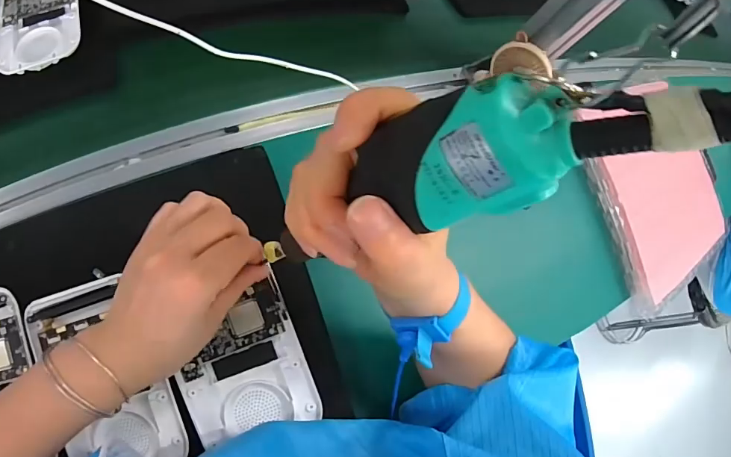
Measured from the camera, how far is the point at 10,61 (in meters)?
0.33

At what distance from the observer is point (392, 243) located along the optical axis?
17.3 centimetres

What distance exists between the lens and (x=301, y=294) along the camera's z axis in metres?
0.35

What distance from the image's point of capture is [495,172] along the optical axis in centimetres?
13.9

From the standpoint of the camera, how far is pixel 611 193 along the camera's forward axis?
539mm

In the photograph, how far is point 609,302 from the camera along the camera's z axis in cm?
54.1

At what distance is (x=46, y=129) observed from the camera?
351 mm

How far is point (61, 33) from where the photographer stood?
358 millimetres

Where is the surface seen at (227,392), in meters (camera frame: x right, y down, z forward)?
(-0.102, 0.124, 0.320)

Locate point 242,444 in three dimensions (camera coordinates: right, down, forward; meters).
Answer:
(-0.071, 0.132, 0.250)

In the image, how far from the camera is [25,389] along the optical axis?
0.21 meters

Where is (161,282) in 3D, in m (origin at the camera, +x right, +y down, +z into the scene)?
(-0.112, 0.029, 0.235)
